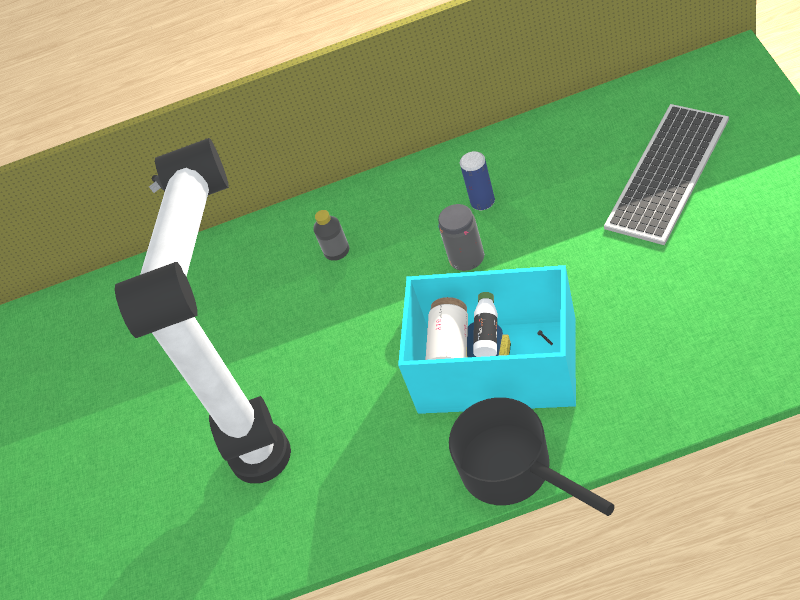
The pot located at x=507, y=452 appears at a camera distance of 2.22 meters.
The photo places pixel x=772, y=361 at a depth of 2.21 meters.
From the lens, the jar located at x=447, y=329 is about 2.25 meters away.
